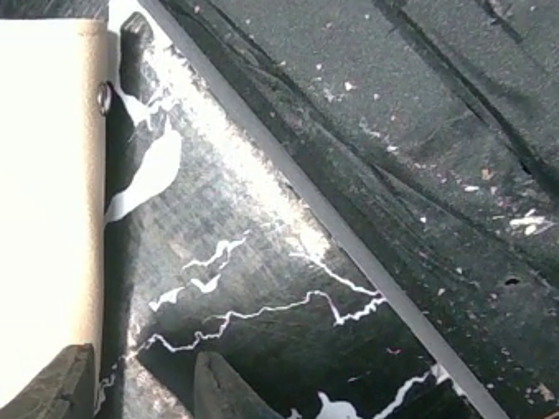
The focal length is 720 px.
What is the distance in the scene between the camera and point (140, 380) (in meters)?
0.154

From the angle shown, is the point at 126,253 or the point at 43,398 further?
the point at 126,253

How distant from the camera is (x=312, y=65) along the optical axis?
151 millimetres

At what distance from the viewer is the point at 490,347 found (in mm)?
144

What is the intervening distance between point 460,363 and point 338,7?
0.244 feet

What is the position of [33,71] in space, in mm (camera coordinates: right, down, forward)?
(-50, -28, 142)

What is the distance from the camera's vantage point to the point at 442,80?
0.471 ft

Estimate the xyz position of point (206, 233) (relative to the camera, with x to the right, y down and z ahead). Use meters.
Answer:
(-0.015, 0.005, 0.148)

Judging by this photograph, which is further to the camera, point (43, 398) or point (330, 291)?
point (330, 291)

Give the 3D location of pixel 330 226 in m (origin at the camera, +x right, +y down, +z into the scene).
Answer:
(0.009, 0.004, 0.143)

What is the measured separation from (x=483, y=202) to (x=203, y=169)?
5.4cm

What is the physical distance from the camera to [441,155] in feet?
0.475

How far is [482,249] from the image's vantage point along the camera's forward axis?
144 mm

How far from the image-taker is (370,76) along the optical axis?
5.82 inches

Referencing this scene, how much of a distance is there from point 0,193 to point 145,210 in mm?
32

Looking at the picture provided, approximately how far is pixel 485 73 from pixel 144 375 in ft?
0.297

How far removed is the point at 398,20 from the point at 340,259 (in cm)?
4.7

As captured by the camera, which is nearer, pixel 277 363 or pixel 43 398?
pixel 43 398

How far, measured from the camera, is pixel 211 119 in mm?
147

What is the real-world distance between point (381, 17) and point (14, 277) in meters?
0.092

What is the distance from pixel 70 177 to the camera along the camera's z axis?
0.475 ft
